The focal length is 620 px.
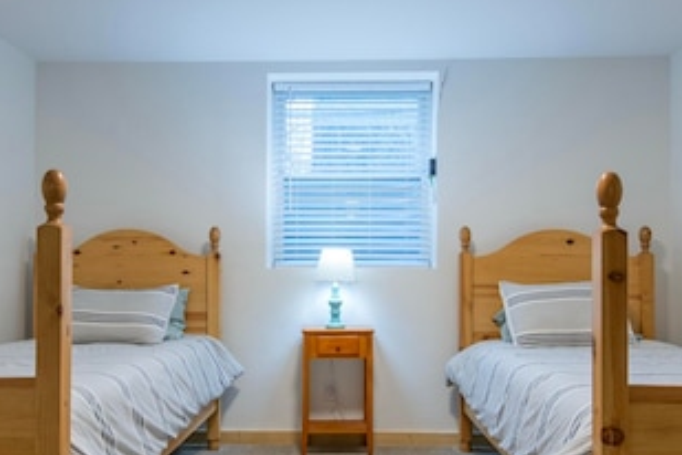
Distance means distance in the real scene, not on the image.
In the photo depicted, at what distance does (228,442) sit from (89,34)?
87.3 inches

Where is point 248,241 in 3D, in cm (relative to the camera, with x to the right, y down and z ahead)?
(-52, 9, 342)

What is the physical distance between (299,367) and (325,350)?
1.06 ft

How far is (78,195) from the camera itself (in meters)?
3.45

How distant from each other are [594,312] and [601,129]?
7.30 feet

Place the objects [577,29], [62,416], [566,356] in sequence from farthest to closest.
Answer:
1. [577,29]
2. [566,356]
3. [62,416]

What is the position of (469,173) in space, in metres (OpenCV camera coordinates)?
(0.70, -0.28, 3.45)

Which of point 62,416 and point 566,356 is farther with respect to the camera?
point 566,356

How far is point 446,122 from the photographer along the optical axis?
3.47 meters

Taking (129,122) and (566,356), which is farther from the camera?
(129,122)

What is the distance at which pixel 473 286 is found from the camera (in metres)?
3.31

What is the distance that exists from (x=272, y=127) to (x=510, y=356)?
6.06 feet

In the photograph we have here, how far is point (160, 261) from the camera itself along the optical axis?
131 inches

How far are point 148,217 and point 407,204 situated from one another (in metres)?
1.46

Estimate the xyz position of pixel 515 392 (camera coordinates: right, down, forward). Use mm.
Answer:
(622, 594, 2180)

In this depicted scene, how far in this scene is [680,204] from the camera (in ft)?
10.9

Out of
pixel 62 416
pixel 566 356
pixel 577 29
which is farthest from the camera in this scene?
pixel 577 29

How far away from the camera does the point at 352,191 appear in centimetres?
356

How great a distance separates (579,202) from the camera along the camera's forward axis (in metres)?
3.41

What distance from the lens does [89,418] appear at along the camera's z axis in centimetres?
166

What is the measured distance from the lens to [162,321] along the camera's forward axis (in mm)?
2955

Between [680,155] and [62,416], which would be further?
[680,155]

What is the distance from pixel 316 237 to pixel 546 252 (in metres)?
1.26
